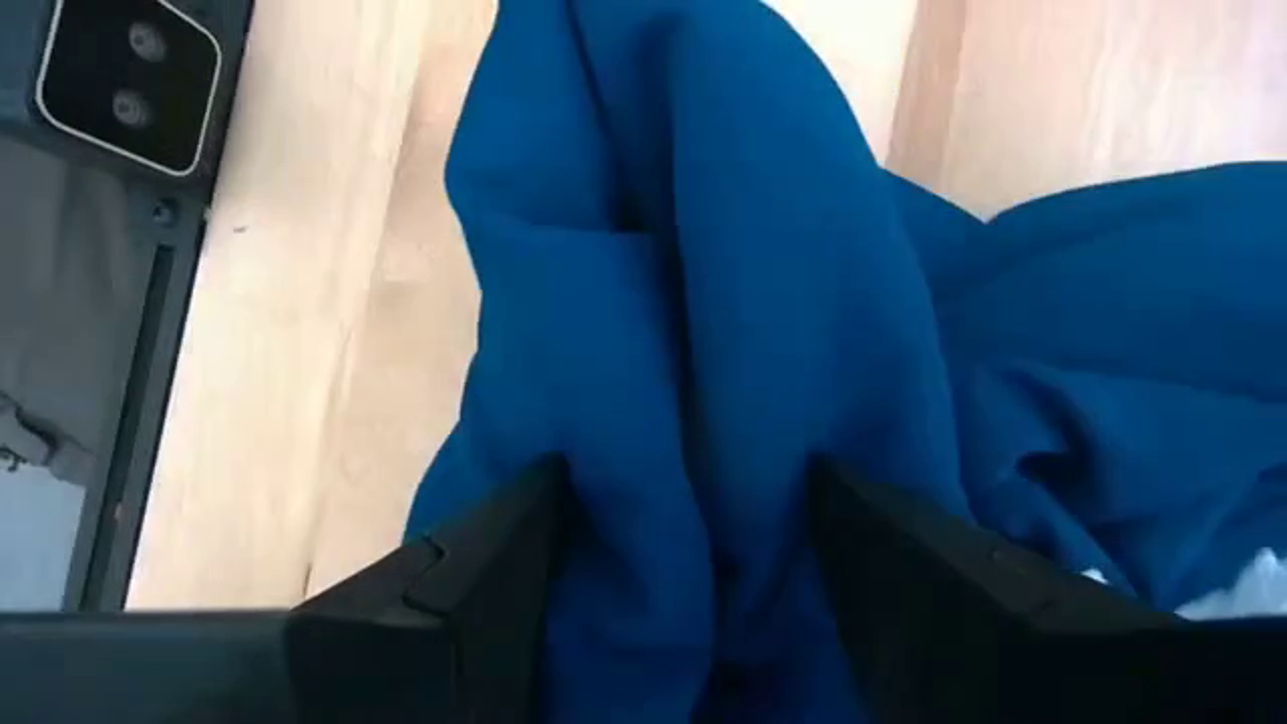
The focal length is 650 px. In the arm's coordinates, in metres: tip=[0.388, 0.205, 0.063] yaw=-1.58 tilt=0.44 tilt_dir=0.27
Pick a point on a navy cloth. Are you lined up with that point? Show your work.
Navy cloth: pixel (684, 403)
Where the gripper would land: (700, 475)
Offset right in the image ≈ -0.003 m
Offset up in the image ≈ 0.012 m
Image right, in the arm's axes = (cos(yaw), sin(yaw)) = (cos(-1.58), sin(-1.58)) = (-0.009, -1.000)
Image up, in the arm's axes = (-sin(yaw), cos(yaw)) = (1.000, -0.009)
Move = offset right · image right + offset up · image up = -0.003 · (-0.009, -1.000) + 0.012 · (1.000, -0.009) = (0.012, 0.003) m
Target = tip + move = (0.388, 0.205) + (0.012, 0.003) = (0.400, 0.208) m
Distance to move = √(0.012² + 0.003²) = 0.012 m
Lined up (within 0.02 m)? 0.012 < 0.02, so yes
